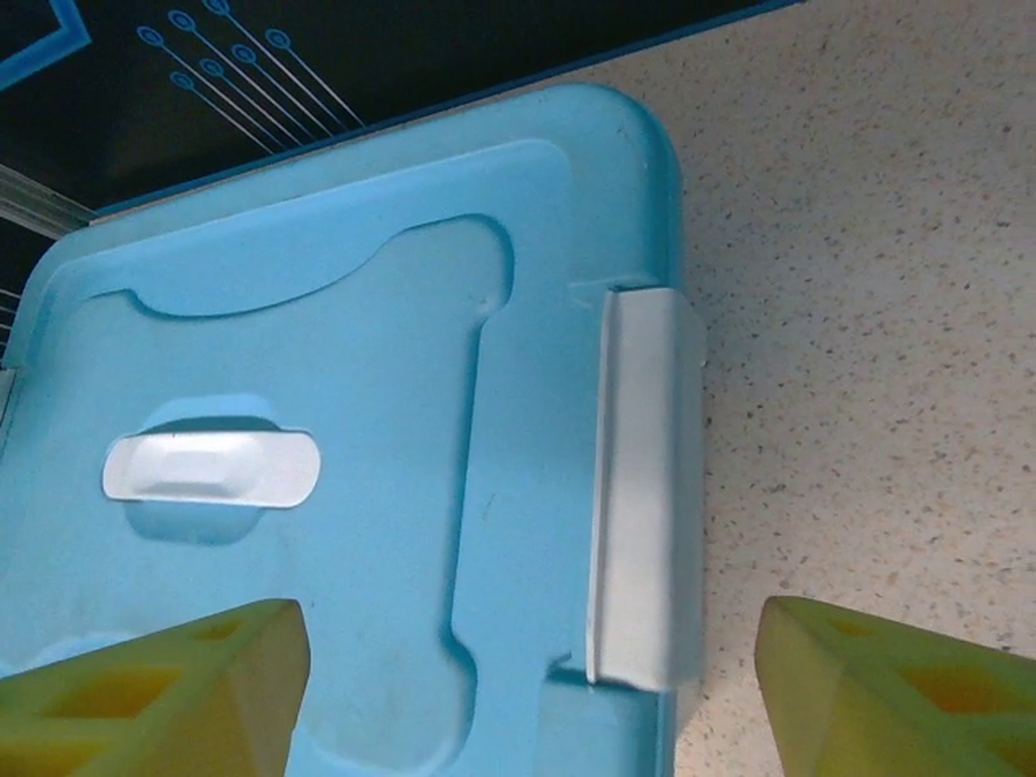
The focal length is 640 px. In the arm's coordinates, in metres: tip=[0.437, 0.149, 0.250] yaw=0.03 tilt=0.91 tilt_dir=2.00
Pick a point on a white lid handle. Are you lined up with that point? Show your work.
White lid handle: at (211, 467)
Where the gripper would land if lowered vertically: (640, 629)
Offset right in the image ≈ -0.147 m
Offset up in the image ≈ 0.052 m
Image right, in the arm's axes = (cos(yaw), sin(yaw)) = (cos(0.03), sin(0.03)) = (1.000, 0.030)
Image up, in the arm's axes = (-sin(yaw), cos(yaw)) = (-0.030, 1.000)
Move = offset right × image right + offset up × image up = -0.147 × (1.000, 0.030) + 0.052 × (-0.030, 1.000) = (-0.149, 0.048) m
Goal = tip + move = (0.437, 0.149) + (-0.149, 0.048) = (0.288, 0.197) m
Length of the move = √((-0.149)² + 0.048²) = 0.157 m
Lined up (within 0.02 m)? 0.157 ≥ 0.02, so no
